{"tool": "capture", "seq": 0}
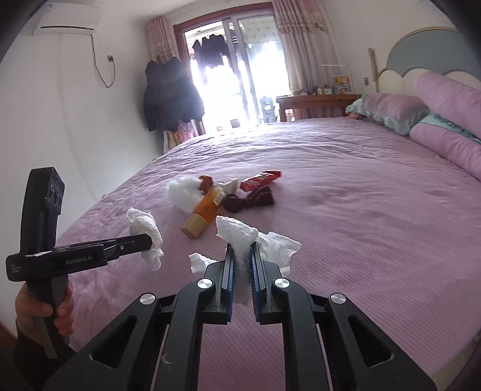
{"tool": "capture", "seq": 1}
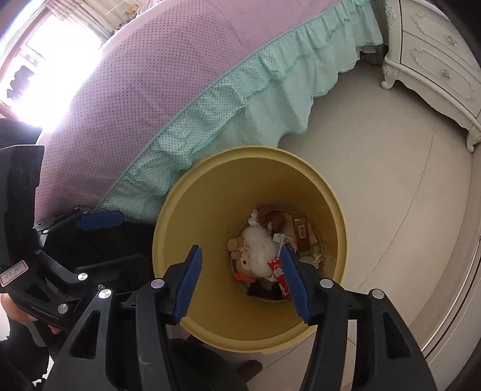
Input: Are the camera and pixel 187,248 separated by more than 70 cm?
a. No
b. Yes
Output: a.
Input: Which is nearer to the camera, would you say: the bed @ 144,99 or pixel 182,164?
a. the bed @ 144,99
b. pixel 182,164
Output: a.
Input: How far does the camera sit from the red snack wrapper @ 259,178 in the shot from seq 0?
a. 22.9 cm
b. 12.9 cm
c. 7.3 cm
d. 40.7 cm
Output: d.
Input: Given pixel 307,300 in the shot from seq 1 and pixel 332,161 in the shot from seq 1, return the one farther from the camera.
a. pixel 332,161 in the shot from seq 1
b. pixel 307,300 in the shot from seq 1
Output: a.
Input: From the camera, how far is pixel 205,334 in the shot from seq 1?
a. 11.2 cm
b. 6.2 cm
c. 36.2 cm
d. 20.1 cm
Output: d.
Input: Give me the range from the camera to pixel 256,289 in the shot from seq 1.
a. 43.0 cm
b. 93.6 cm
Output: a.
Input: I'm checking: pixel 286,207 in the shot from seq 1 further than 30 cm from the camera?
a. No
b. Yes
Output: b.
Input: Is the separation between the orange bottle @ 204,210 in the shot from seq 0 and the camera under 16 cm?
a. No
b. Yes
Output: a.
